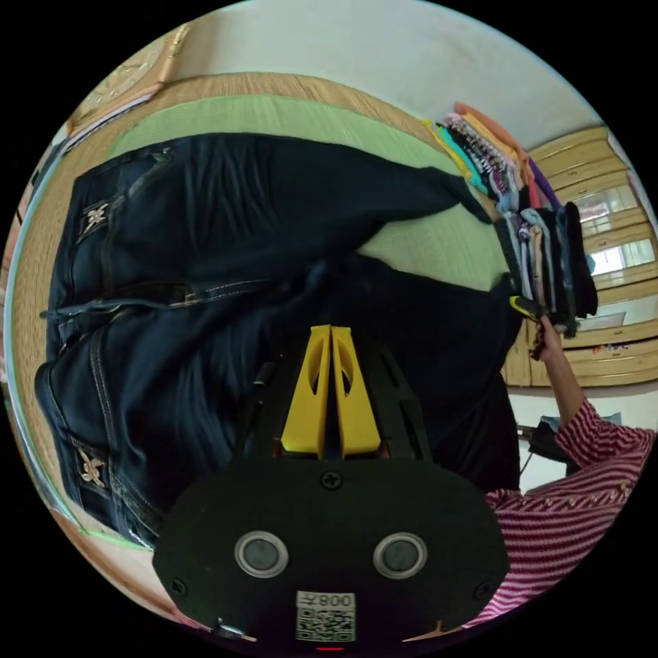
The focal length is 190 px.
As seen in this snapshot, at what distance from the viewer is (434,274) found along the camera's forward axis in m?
0.341

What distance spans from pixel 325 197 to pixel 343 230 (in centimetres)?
6.5

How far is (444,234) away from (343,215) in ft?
0.931

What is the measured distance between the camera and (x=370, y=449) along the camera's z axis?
62 millimetres

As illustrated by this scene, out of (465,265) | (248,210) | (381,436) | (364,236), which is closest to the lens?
(381,436)

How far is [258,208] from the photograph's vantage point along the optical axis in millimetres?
213

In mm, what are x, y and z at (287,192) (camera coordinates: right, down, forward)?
(-67, -208, 232)

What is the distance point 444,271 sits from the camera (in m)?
0.356

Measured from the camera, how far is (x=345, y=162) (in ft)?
0.934

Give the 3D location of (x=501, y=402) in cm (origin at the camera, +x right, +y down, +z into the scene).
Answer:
(41.6, 16.5, 35.0)

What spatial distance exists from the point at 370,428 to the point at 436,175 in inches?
28.50

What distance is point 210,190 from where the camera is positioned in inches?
7.20

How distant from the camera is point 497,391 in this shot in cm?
36.6

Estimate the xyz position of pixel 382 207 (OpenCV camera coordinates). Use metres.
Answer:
(0.090, -0.237, 0.305)

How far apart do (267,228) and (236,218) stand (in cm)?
4.3

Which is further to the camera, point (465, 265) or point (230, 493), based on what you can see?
point (465, 265)

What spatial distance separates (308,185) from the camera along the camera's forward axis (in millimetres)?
247

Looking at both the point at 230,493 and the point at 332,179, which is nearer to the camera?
the point at 230,493

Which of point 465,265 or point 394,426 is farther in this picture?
point 465,265

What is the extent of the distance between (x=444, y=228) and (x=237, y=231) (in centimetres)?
45.5

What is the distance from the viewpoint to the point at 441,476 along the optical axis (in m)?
0.045

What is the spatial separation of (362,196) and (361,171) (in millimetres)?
77

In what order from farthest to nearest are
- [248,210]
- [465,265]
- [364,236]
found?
[465,265] > [364,236] > [248,210]
